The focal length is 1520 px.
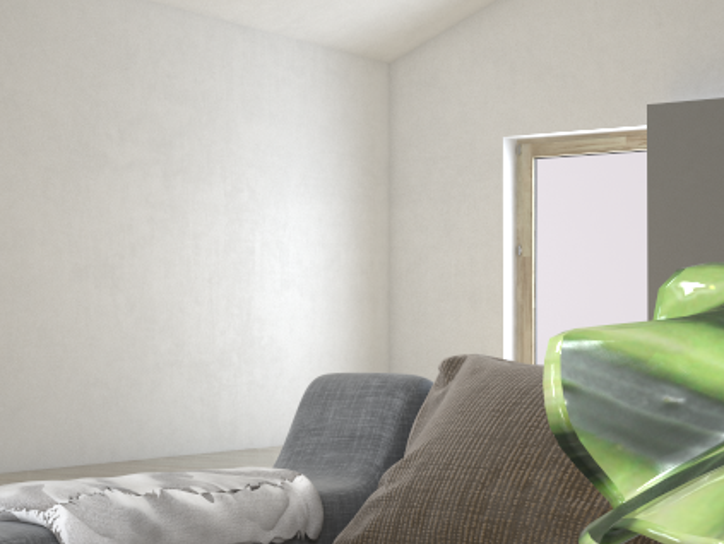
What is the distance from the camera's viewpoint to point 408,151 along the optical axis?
37.0ft

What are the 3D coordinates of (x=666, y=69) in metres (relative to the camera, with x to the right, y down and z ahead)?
(2.04, -1.36, 10.03)

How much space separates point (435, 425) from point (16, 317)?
6.84 m

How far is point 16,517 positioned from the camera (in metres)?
1.69

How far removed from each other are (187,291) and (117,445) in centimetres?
109

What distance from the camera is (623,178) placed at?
34.2 ft

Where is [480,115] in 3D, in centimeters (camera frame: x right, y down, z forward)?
(85, -112, 1090)

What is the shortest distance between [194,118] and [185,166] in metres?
0.32

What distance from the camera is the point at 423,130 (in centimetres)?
1119

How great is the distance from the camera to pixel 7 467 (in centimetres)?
842

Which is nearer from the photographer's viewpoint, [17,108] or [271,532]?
[271,532]

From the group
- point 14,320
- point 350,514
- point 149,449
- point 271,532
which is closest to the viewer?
point 271,532

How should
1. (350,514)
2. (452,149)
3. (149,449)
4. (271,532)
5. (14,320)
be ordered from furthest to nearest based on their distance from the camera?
(452,149), (149,449), (14,320), (350,514), (271,532)

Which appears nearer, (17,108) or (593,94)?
(17,108)

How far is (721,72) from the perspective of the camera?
9801 mm

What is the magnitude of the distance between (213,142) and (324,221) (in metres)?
1.22

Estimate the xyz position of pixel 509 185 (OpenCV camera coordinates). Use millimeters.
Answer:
(1057, -618, 10837)

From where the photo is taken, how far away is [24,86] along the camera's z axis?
28.2 ft

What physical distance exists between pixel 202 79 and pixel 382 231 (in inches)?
83.3

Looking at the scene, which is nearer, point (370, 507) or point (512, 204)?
point (370, 507)

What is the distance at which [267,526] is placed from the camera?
190 centimetres

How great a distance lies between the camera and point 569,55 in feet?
34.4

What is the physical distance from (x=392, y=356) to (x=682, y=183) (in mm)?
2752
